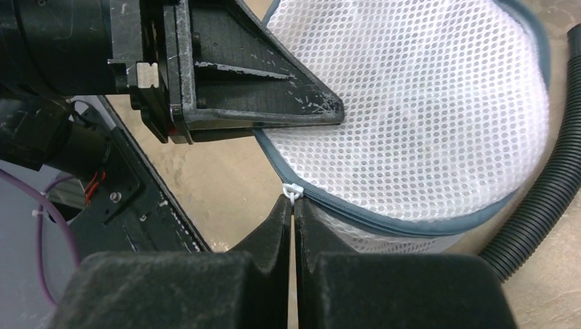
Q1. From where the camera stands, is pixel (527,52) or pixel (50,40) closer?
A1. Pixel (50,40).

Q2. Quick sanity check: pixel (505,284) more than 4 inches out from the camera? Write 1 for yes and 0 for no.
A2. 1

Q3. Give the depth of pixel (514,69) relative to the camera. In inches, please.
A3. 5.9 inches.

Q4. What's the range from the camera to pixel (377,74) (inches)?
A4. 6.4 inches.

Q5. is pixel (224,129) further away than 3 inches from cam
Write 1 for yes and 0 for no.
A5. 1

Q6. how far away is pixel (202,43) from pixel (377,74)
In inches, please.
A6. 3.6 inches.

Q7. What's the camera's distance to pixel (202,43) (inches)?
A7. 5.4 inches.

